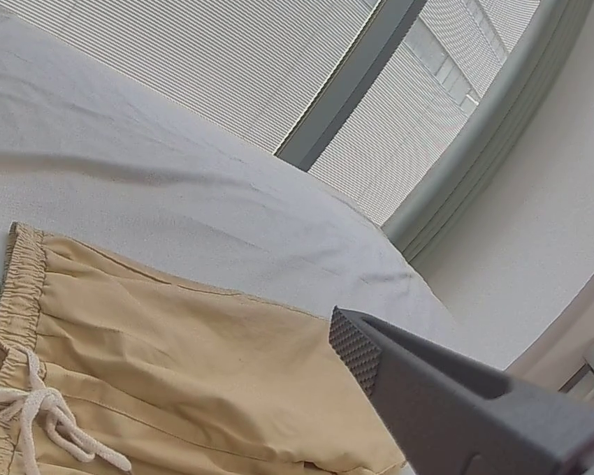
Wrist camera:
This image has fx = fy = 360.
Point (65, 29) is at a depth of 0.83 meters.
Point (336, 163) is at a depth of 1.64 meters.
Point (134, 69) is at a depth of 1.04 meters.
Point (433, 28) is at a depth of 1.45 meters.
